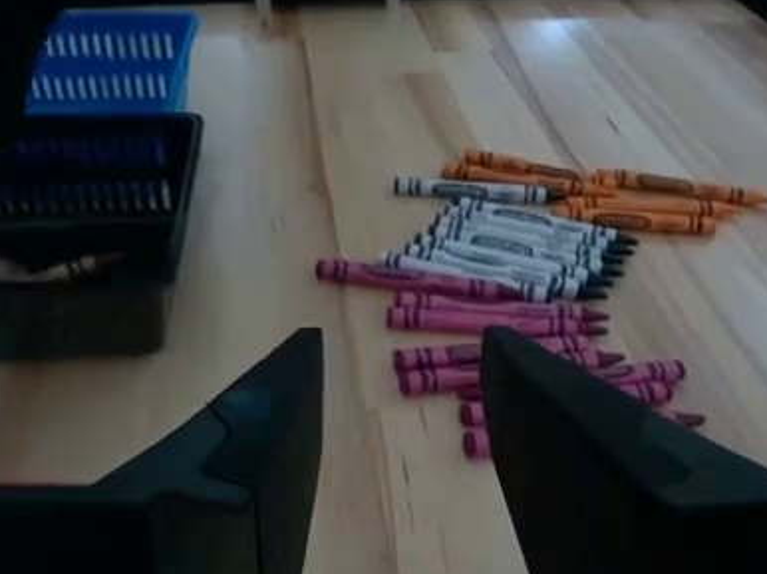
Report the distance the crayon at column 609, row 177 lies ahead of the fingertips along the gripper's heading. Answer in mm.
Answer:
Around 241mm to go.
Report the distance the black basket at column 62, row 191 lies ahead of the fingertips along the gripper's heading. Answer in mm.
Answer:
Around 201mm to go.
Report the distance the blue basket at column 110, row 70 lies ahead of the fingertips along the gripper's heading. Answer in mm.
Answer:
Around 301mm to go.
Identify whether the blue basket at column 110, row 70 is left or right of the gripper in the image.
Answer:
My answer: left.
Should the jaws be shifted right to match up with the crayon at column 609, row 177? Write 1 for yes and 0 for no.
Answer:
1
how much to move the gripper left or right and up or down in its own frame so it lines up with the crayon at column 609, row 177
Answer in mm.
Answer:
Move the gripper 133mm right and 33mm down.
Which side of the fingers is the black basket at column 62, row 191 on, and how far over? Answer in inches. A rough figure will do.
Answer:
For the black basket at column 62, row 191: 6in left.
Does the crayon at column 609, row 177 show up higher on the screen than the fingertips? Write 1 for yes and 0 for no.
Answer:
1.
